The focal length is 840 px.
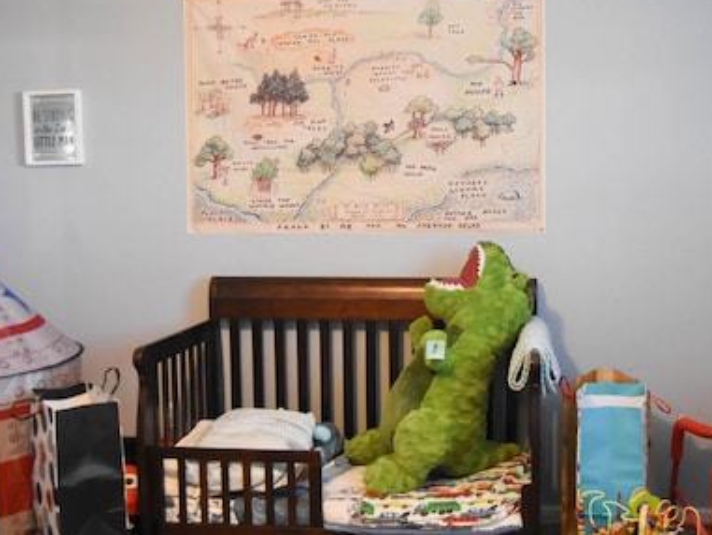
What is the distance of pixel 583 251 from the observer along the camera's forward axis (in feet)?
10.0

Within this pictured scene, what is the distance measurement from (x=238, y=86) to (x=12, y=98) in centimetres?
91

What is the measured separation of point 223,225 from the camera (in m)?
3.27

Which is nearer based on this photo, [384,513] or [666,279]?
[384,513]

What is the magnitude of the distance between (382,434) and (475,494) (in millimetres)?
444

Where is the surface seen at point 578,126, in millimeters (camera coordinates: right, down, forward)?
(811, -515, 3017)

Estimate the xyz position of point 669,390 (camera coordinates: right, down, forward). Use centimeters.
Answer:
(117, 46, 306)

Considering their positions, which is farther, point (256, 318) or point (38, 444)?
point (256, 318)

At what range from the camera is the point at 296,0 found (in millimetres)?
3150

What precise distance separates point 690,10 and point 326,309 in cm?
170

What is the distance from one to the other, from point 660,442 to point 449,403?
3.20ft

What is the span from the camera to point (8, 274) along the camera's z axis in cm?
347

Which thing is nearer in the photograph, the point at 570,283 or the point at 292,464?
the point at 292,464

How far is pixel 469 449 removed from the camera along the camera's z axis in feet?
9.04

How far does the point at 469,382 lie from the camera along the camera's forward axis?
268 cm

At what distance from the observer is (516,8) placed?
301 cm

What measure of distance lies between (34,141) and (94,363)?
895mm

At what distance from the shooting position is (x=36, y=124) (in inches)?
133

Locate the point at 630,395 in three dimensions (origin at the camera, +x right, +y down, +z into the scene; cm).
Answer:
(86, 40, 257)

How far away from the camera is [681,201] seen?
298 centimetres

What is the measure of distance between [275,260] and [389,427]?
0.79 m
